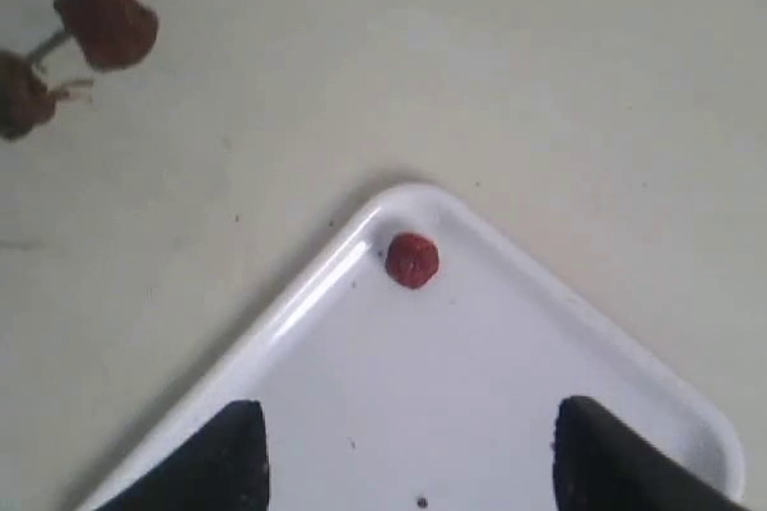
Counting only the direction the gripper points, the white tray at pixel column 398, row 393 is ahead of the jaw tips by 14 cm.
